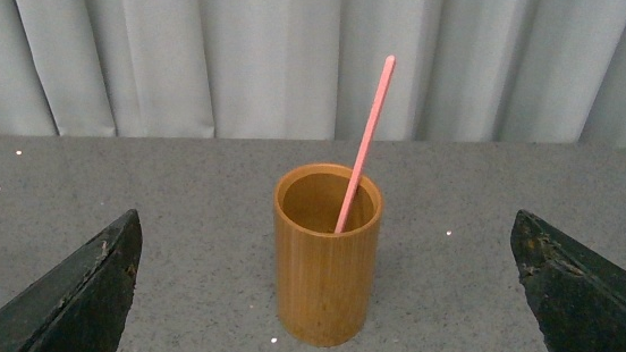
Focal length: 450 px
How long is the holder physically? (Unit: meters) Round it.
0.15 m

What width must the gripper clear to close on the holder? (Unit: meters) Round it.
0.07 m

I want to know how far the holder is from the camera. (Unit: meters) Round it.
0.33 m

